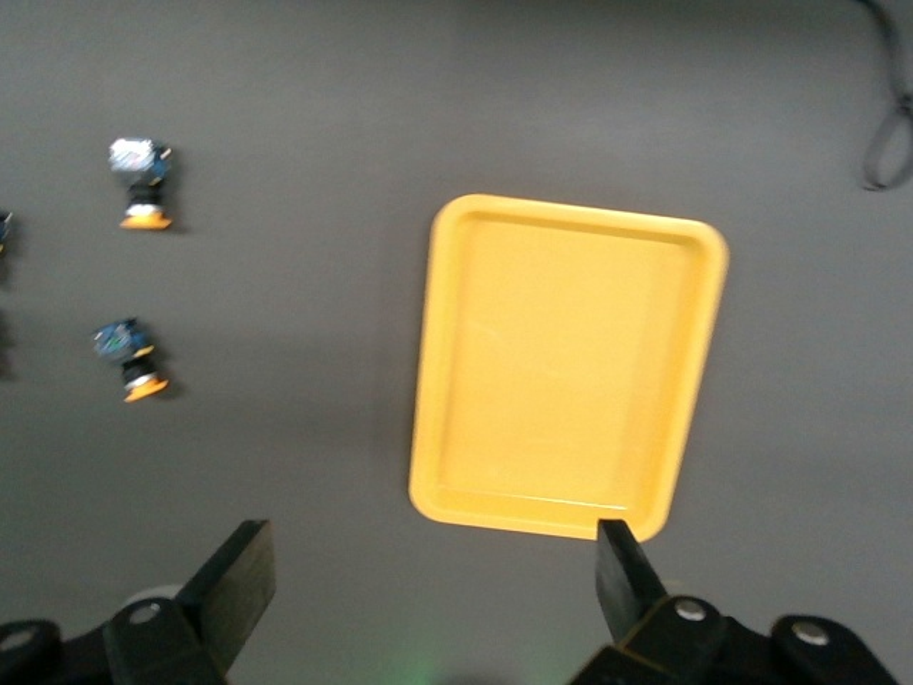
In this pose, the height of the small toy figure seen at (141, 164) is 2.8 cm.
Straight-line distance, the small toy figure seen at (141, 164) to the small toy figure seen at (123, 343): 17.4 cm.
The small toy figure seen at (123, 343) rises 3.0 cm from the table.
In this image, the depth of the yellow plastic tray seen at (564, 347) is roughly 54.9 cm.
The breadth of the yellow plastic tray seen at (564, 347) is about 26.4 cm.
